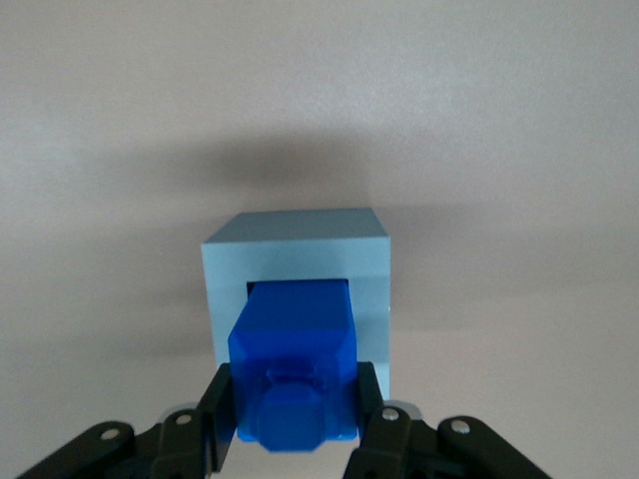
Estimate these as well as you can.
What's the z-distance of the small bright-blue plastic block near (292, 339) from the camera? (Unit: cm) approximately 13.7 cm
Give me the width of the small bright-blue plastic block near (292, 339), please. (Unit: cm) approximately 4.4 cm
